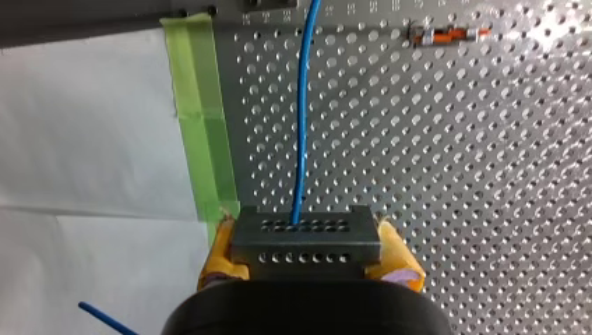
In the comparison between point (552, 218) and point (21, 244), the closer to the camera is point (552, 218).
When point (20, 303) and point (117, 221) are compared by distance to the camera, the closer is point (117, 221).
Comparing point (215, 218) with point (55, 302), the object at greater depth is point (55, 302).
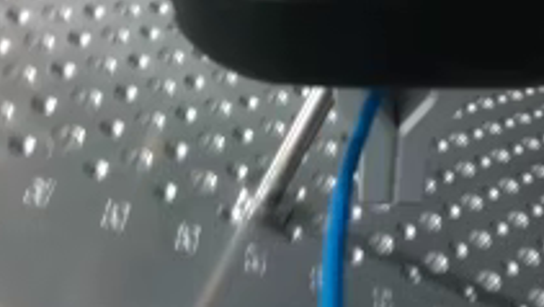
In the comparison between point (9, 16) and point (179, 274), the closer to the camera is point (179, 274).
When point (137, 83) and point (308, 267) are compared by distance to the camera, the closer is point (308, 267).
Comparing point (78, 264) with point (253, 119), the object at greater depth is point (253, 119).
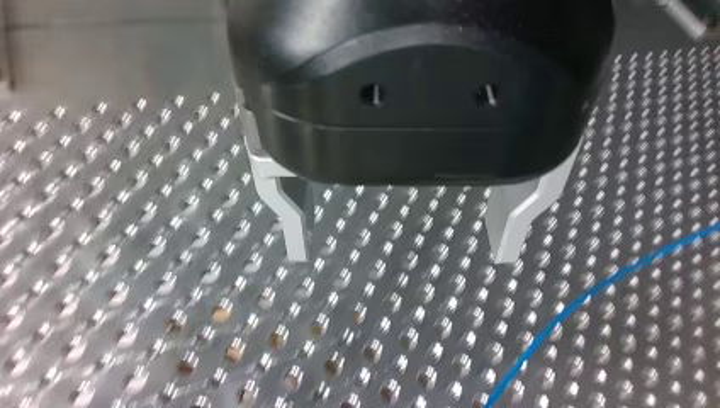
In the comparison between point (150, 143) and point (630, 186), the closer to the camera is point (150, 143).
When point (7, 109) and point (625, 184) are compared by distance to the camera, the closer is point (7, 109).
